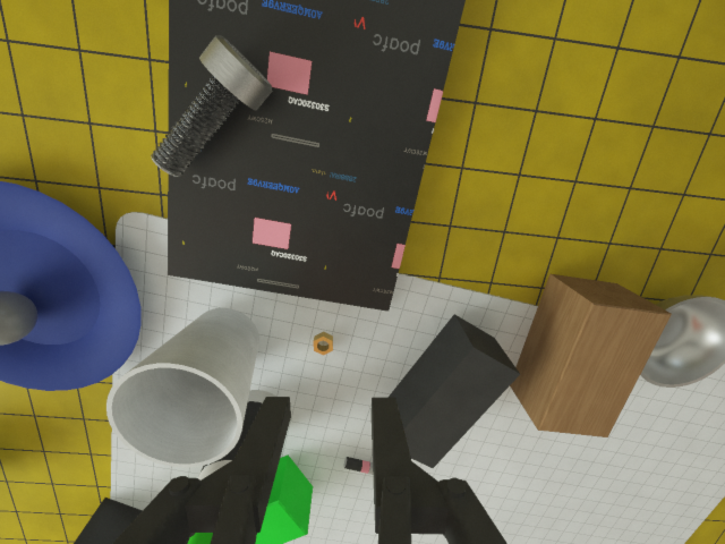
distance from the block at <451, 389> to the book at <309, 144> is roughly twenty centimetres
The camera sees the bolt at <212, 105> at a depth of twenty centimetres.
Measured from the camera, the book at <309, 144> is twenty-four centimetres away.
